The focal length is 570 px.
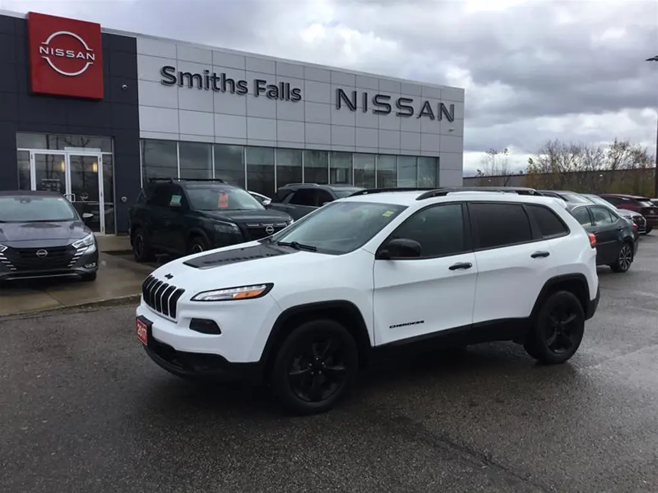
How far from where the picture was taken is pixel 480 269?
5043 millimetres

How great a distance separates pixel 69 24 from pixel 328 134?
1003 cm

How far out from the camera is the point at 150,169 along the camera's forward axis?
19156 millimetres

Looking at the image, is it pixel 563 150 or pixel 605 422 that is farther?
pixel 563 150

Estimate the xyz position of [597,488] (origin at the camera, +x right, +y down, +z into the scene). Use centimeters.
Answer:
(155, 140, 330)

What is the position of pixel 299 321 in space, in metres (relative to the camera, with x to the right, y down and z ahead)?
(-0.22, 0.55, 4.23)

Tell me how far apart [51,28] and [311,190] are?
9.62 m

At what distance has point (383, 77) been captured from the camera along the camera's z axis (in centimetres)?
2431

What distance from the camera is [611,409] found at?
14.8 ft

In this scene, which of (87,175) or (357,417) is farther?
(87,175)

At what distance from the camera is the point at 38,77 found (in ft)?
54.4

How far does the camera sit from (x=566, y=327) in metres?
5.66

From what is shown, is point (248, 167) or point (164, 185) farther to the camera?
point (248, 167)

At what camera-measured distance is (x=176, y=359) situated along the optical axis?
4.16m

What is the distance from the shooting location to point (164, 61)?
1900 centimetres

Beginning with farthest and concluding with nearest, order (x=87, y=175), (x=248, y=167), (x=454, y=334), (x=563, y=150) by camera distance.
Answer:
1. (x=563, y=150)
2. (x=248, y=167)
3. (x=87, y=175)
4. (x=454, y=334)

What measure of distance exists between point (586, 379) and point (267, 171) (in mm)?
17777

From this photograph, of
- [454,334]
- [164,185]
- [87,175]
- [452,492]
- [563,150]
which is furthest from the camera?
[563,150]

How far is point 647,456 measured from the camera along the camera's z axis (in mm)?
3707

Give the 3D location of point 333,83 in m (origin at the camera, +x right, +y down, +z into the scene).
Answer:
(0.19, -6.53, 22.97)

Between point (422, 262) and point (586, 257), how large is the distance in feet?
6.83

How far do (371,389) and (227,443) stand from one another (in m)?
1.50

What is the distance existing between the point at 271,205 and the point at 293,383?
34.6ft
